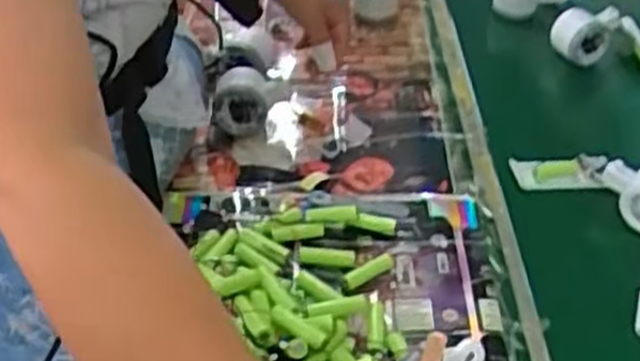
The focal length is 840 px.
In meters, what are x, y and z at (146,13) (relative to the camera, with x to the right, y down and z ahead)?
(-0.139, -0.134, 0.675)

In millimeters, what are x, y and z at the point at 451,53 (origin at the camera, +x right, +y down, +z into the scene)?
(166, -161, 1066)

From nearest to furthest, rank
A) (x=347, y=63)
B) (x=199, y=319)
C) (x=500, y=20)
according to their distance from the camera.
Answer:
(x=199, y=319), (x=347, y=63), (x=500, y=20)

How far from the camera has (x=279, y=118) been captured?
2.987 feet

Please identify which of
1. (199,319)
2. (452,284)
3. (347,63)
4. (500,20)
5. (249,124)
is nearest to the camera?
(199,319)

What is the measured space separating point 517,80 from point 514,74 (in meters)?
0.01

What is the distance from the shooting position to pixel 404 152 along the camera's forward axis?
2.908ft

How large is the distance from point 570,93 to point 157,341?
0.93 m

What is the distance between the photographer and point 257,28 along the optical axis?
985mm

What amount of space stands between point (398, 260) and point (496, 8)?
54.8 centimetres

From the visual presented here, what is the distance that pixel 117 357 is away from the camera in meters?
0.38

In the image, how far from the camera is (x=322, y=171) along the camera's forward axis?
2.806 feet

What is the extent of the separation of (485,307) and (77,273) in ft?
1.37

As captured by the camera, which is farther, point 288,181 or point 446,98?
point 446,98

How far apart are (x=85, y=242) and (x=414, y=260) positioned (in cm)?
41.9

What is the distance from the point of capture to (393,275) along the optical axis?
2.393 ft

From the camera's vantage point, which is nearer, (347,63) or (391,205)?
(391,205)

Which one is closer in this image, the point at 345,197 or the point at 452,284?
the point at 452,284

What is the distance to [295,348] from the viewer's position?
2.038 feet

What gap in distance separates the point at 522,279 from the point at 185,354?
0.44 metres

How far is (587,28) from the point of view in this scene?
3.447 feet

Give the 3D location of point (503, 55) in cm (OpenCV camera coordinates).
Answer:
(25.1, -17.1, 115.3)

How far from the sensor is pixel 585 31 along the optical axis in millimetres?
1049
